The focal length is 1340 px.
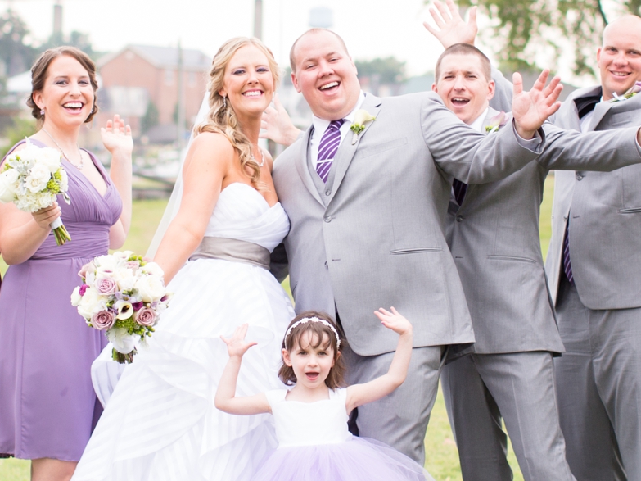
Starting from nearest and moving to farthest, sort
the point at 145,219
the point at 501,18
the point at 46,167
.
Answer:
the point at 46,167 → the point at 501,18 → the point at 145,219

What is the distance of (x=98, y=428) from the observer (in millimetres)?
5663

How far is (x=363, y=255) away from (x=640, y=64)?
1.41m

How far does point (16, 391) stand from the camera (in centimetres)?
575

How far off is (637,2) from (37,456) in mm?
25339

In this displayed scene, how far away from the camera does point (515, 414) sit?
215 inches

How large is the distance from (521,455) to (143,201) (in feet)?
135

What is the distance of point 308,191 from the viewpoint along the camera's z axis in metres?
5.66

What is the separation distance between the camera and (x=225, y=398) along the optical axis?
5.31 metres

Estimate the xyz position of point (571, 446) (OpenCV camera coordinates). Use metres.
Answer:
(1.11, 0.91, 5.92)

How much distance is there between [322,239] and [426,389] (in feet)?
2.44

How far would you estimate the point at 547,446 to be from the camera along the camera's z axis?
17.7 ft

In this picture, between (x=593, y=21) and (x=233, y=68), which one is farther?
(x=593, y=21)

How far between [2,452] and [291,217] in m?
1.60

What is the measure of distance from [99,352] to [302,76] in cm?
154

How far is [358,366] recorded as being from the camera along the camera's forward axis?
546cm

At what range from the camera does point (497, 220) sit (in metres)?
5.55

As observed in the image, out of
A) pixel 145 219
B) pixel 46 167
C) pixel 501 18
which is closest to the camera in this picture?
pixel 46 167

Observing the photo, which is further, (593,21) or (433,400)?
(593,21)

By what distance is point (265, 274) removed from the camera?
577 centimetres

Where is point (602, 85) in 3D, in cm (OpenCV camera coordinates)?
(120, -66, 569)

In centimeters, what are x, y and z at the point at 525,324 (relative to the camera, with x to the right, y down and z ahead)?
(83, 34, 543)

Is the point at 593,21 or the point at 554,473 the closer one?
the point at 554,473
